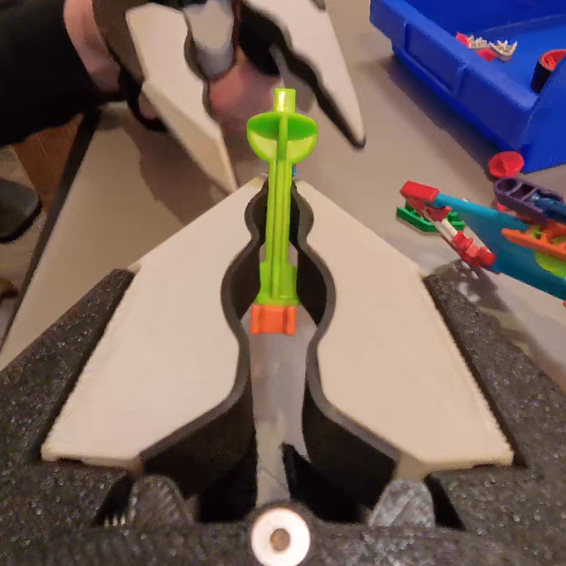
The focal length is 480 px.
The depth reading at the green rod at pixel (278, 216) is 121 mm.
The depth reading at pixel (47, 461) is 66 mm.
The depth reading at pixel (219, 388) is 74 mm.
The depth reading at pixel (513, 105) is 253 mm.
